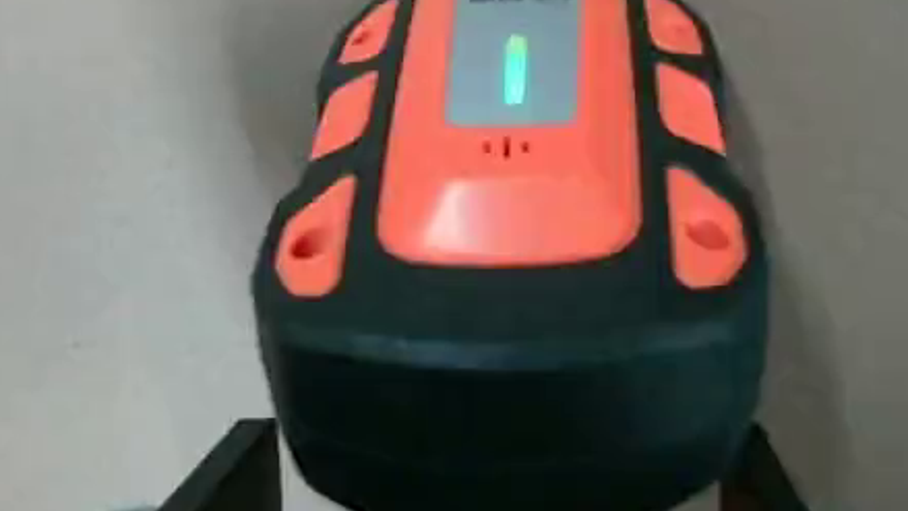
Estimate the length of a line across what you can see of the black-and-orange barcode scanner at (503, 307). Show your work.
Actual size ≈ 6.1 cm
Edges: (257, 307), (764, 307)
Size in pixels = 764 − 257 = 507 px
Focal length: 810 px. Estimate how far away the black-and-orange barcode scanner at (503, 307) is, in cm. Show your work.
Depth = focal length × actual size / size in pixels = 810 × 6.1 / 507 = 9.7 cm
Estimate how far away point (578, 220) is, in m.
0.099
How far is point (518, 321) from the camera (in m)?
0.090
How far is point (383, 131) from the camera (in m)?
0.116
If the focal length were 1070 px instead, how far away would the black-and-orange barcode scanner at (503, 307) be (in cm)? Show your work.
Depth = focal length × actual size / size in pixels = 1070 × 6.1 / 507 = 12.9 cm
